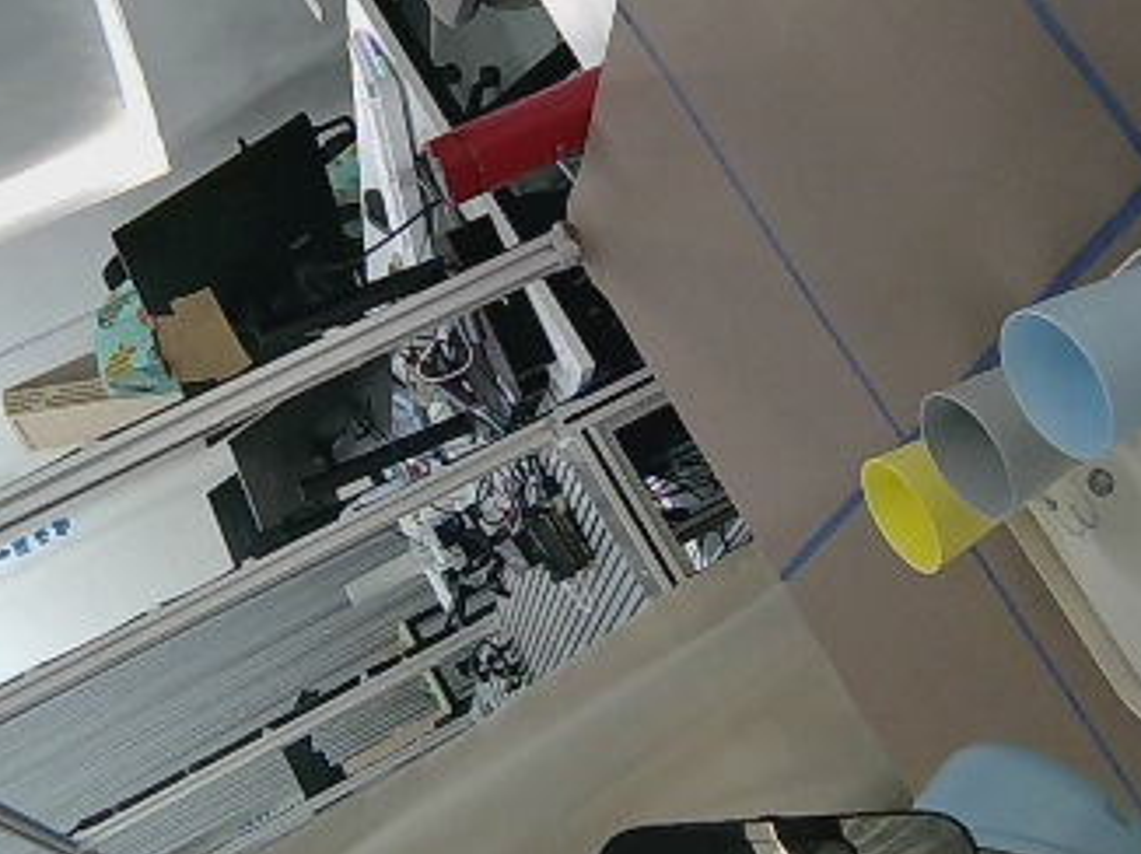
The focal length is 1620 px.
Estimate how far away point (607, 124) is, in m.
1.366
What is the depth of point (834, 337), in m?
1.146
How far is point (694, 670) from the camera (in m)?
2.027
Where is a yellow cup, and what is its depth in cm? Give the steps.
Pixel: (925, 519)
Endpoints: (874, 461), (958, 554)
Size in pixels = sqrt((958 - 874)**2 + (554 - 461)**2) = 125 px
Real size ~ 7.8 cm
Distance = focal length * real size / size in pixels = 1620 * 7.8 / 125 = 101.1 cm
